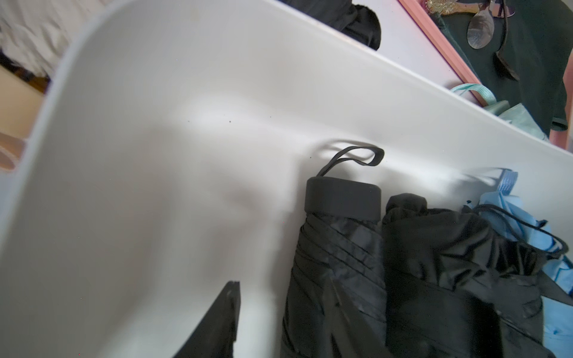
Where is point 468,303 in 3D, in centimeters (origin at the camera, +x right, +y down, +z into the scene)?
(10.5, 6.8, 11.4)

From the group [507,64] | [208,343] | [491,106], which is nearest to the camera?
[208,343]

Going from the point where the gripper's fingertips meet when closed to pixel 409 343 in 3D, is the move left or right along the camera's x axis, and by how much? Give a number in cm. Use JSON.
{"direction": "right", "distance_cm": 7.3}

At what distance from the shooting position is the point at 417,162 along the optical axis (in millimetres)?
191

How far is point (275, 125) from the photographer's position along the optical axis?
151 mm

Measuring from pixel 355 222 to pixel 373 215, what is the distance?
14 mm

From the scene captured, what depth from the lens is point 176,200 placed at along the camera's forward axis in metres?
0.125

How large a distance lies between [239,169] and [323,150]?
7.0cm

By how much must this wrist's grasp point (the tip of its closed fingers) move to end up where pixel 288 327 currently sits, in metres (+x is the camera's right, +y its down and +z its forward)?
(0.003, 0.033, 0.022)

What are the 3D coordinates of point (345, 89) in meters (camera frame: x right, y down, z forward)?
(0.035, -0.045, 0.114)

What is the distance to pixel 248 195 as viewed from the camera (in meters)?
0.140

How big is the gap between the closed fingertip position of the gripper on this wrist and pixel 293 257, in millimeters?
52

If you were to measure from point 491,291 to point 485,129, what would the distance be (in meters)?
0.092

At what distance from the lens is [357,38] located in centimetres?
12.0

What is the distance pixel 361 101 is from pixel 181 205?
4.99 inches

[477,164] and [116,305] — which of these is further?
[477,164]

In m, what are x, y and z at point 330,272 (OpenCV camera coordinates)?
(0.027, 0.052, 0.115)

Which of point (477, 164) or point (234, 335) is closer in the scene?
point (234, 335)

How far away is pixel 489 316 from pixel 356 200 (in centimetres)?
8.9

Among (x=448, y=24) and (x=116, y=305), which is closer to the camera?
(x=116, y=305)

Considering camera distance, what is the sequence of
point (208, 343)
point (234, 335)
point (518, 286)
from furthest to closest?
point (518, 286), point (234, 335), point (208, 343)

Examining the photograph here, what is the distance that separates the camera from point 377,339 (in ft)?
0.200

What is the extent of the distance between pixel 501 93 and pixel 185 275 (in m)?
0.405

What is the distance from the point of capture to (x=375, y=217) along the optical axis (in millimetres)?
134

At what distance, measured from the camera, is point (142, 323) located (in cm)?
11.2

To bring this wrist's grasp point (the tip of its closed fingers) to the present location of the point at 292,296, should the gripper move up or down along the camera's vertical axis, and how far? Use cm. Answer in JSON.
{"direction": "down", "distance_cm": 1.8}

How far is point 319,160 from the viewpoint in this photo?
16.2cm
